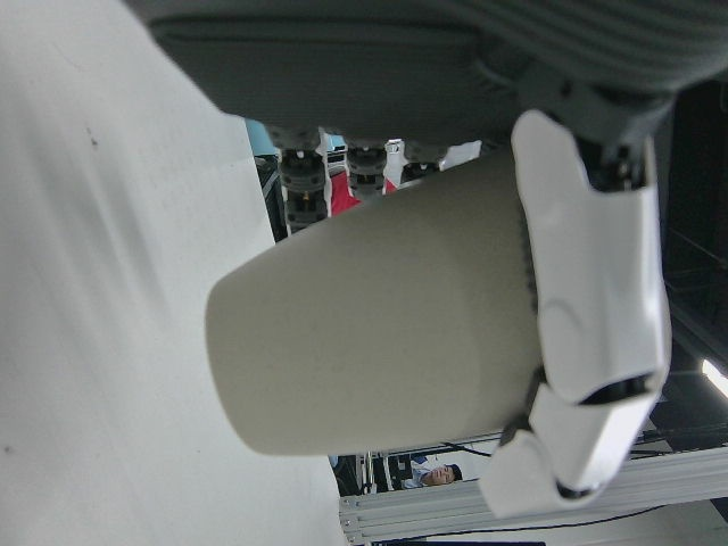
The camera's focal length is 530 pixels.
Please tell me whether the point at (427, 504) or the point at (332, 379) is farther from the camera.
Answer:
From the camera's viewpoint, the farther of the point at (427, 504) and the point at (332, 379) is the point at (427, 504).
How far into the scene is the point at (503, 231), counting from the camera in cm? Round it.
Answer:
Along the camera's viewing axis, the point at (503, 231) is 10 centimetres out.
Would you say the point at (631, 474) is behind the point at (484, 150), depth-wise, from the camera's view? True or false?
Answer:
True
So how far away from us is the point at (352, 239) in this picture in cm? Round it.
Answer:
From where the picture was taken, the point at (352, 239) is about 11 centimetres away.
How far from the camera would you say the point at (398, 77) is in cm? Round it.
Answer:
The point at (398, 77) appears at a camera distance of 8 centimetres.
